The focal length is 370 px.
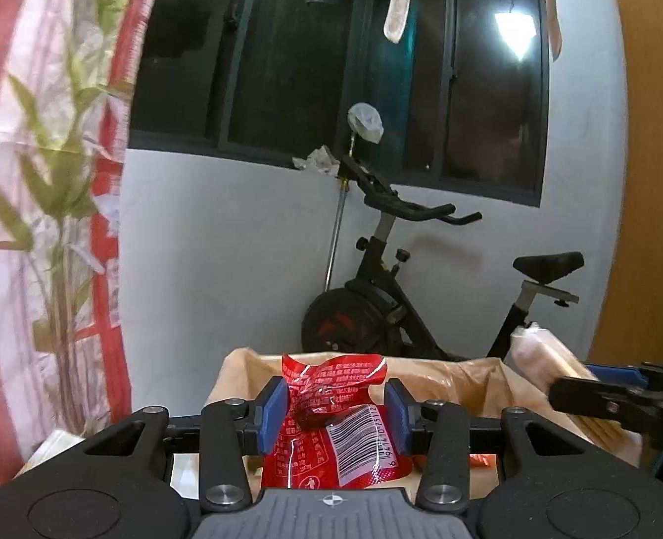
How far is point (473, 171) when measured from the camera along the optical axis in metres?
1.501

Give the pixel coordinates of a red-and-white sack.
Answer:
(313, 444)

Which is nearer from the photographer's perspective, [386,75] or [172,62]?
[172,62]

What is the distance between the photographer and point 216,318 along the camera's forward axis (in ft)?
4.246

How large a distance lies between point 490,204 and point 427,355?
0.643m

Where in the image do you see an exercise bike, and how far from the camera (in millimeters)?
(349, 319), 1441 millimeters

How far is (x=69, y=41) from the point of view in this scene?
1.240 ft

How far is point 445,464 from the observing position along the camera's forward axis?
6.7cm

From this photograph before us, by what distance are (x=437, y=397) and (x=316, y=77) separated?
67.34 inches

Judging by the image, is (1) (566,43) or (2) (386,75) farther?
(2) (386,75)

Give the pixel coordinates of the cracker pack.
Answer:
(553, 360)

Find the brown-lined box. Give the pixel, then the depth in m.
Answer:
(464,379), 0.378 m

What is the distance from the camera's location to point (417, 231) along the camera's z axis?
155.9 centimetres

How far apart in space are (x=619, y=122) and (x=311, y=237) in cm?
140.2

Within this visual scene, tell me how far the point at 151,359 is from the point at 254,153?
0.869 metres

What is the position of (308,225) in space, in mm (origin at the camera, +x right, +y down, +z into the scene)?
(-99, -191, 1621)

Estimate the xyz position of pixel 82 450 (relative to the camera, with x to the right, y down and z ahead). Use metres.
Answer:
(-0.059, 0.041, 0.065)

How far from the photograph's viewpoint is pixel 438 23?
1551 mm

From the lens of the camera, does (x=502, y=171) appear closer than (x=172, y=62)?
No

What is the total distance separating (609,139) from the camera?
3.389 feet

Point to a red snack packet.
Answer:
(336, 429)

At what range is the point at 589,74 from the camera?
1047 millimetres
